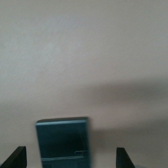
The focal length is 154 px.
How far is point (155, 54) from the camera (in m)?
0.20
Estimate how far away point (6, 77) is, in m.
0.22
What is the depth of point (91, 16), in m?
0.20
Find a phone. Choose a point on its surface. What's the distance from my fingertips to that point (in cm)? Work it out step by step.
Where the fingertips would meet: pixel (72, 151), depth ≈ 16.4 cm
Phone: pixel (63, 144), depth ≈ 21.1 cm
Ahead = object depth - fingertip depth = 21.1 - 16.4 = 4.7 cm
Right of the fingertips ≈ -1.7 cm
Down from the fingertips ≈ 0.8 cm
Distance = √(ahead² + right² + down²) = √(4.7² + (-1.7)² + 0.8²) = 5.1 cm
